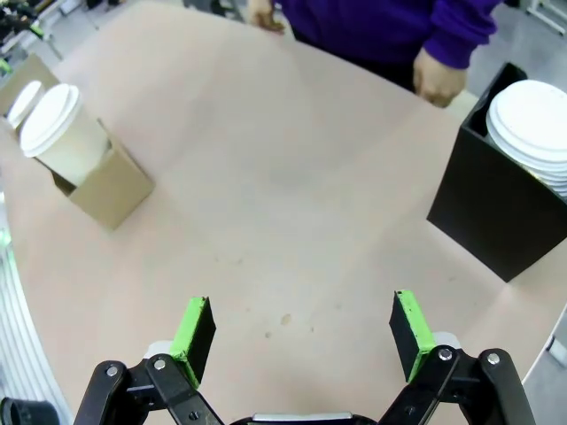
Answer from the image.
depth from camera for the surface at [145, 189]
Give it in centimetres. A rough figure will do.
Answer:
About 39cm.
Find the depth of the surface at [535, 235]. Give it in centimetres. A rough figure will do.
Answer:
About 19cm.
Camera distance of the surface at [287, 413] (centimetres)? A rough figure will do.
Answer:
About 26cm.
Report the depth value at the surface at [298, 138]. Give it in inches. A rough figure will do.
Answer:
About 15in.
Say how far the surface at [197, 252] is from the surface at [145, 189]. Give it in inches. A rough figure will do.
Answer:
About 5in.
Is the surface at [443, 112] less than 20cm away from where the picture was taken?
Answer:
No.
